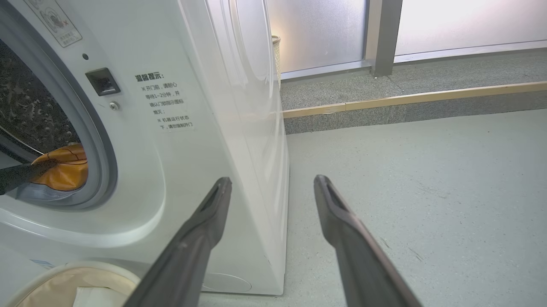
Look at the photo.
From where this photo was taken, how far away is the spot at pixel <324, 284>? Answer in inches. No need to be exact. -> It's 18 inches away.
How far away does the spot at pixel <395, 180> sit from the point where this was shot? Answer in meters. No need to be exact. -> That's 0.64 meters.
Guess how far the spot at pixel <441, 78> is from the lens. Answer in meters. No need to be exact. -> It's about 0.85 meters away.
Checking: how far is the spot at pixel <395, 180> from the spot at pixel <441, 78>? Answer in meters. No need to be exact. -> I get 0.56 meters.
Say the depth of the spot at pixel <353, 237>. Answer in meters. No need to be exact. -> The depth is 0.07 meters.
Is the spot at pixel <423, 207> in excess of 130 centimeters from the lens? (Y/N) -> N
